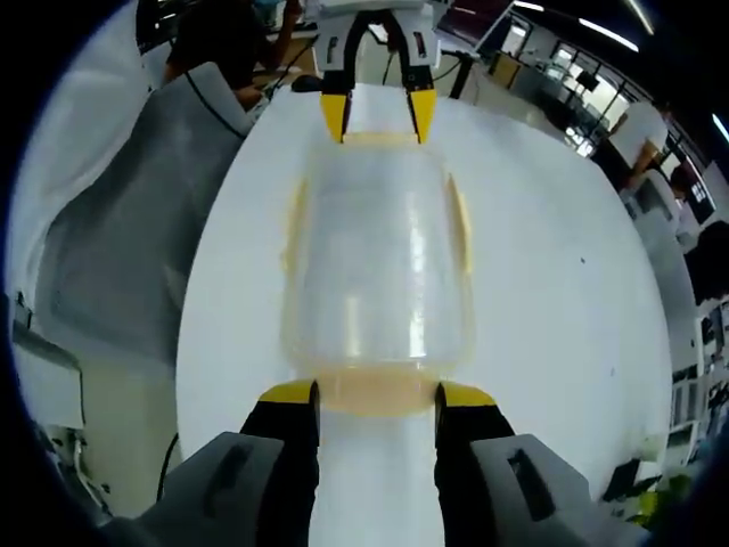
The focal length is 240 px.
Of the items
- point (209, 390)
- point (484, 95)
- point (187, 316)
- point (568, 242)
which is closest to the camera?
point (209, 390)

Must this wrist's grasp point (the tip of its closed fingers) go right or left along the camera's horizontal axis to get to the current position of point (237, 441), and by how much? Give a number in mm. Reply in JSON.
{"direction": "left", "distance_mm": 51}

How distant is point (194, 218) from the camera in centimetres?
25.9

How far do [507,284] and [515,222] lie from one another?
11.3 cm

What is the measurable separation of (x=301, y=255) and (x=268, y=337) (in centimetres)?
8.8

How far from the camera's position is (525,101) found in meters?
2.92

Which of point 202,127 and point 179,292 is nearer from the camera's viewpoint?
point 179,292

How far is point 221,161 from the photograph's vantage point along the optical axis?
0.30 meters

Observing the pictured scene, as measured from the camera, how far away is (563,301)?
0.872ft

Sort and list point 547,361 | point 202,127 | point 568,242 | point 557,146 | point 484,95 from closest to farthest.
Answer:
1. point 547,361
2. point 202,127
3. point 568,242
4. point 557,146
5. point 484,95

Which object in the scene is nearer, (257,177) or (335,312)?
(335,312)

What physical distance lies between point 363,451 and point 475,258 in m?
0.24

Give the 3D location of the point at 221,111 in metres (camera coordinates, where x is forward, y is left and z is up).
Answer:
(0.273, 0.259, 0.282)

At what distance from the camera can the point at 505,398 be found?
0.20 m

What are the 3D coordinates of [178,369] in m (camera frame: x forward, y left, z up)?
(0.172, 0.201, -0.095)

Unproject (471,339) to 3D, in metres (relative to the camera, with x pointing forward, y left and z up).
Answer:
(0.228, -0.099, -0.063)

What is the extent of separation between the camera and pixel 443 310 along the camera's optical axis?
0.748 ft

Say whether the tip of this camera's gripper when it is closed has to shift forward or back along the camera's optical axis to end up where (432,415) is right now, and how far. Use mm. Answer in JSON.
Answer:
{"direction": "forward", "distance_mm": 66}

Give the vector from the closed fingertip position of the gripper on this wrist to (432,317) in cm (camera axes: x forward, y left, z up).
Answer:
(9.4, -4.4, 1.7)

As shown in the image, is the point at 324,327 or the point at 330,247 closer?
the point at 324,327

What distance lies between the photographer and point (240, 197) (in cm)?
26.7

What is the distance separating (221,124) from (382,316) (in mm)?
402

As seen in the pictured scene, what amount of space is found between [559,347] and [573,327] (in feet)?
0.16

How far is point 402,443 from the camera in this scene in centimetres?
17.9

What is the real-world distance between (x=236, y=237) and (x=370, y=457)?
0.27 m

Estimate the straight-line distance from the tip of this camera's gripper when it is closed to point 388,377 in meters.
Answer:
0.01

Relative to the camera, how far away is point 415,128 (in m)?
0.17
